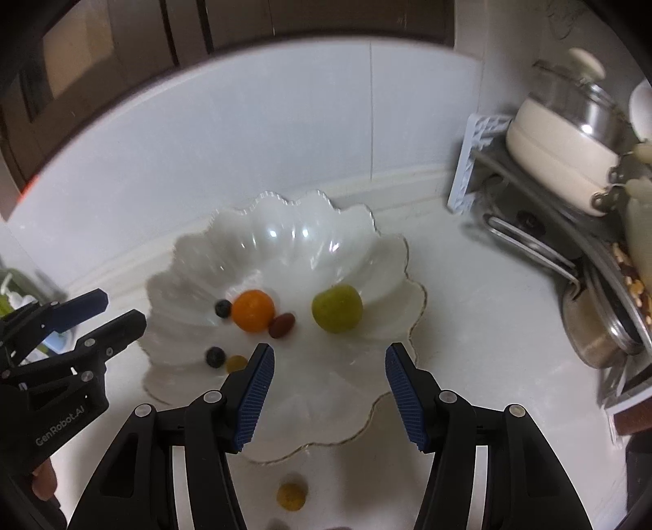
(1) Tell me how far into the scene the small brown fruit seen at (x=282, y=325) sits, measured from the camera. In millimeters, please.
Solution: about 247 mm
(2) Depth reading at the small yellowish fruit seen at (x=236, y=363), in millimeters?
Solution: about 221 mm
(3) what depth is the spot at pixel (x=240, y=120) at
In millimeters, please.
Solution: about 220 mm
(4) What's the depth to the orange fruit seen at (x=253, y=310), in millimeters?
Solution: about 238 mm
(5) Estimate how far from the lens the pale counter seen at (x=489, y=310) is. In millimeters, please.
Solution: about 259 mm
(6) At what distance from the camera does the scalloped white bowl seen at (x=391, y=261) appear, in millimeters?
Solution: about 239 mm
(7) What's the as-the-crow-flies distance from the scalloped white bowl seen at (x=391, y=261) to the pale counter seen at (x=489, y=310), in millimeters?
Solution: about 145 mm
(8) What's the distance from my viewpoint to the green fruit seen at (x=337, y=309), in millimeters?
Solution: about 223 mm
